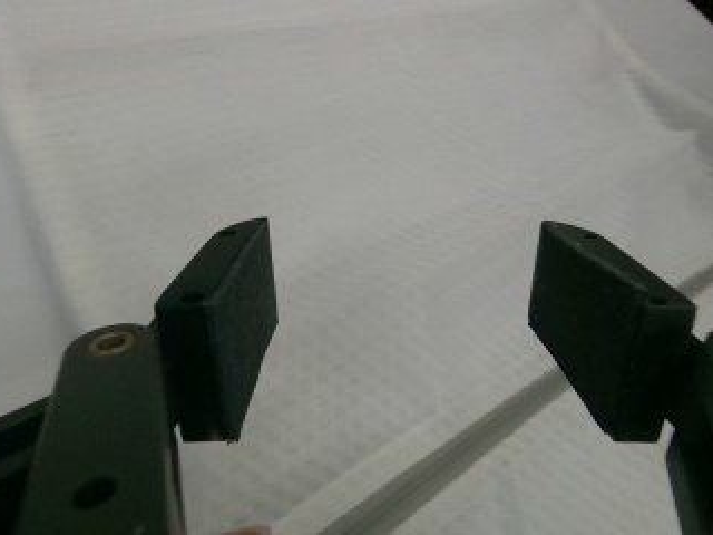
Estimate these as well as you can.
Input: How far is the point at (362, 141) from where the picture was taken, in centimeters?
Output: about 23.7 cm
Input: How far is the point at (301, 475) from where the picture was taken, in centimeters?
Output: about 15.9 cm
Input: How far is the point at (188, 404) from where the picture was taken, in centimeters?
Output: about 7.9 cm
Input: How far is the point at (696, 266) from where the picture was taken, in centimeters?
Output: about 26.5 cm
Input: How far is the point at (413, 487) from where the picture was taken, in centimeters?
Output: about 16.7 cm
Input: How far is the point at (698, 134) from where the picture was taken, in centimeters?
Output: about 33.2 cm
Input: distance from camera to the point at (212, 224), in centimeters?
Output: about 19.3 cm
Input: For the log: distance between the point at (188, 404) and the point at (301, 475), in centimeters?
Output: about 9.3 cm
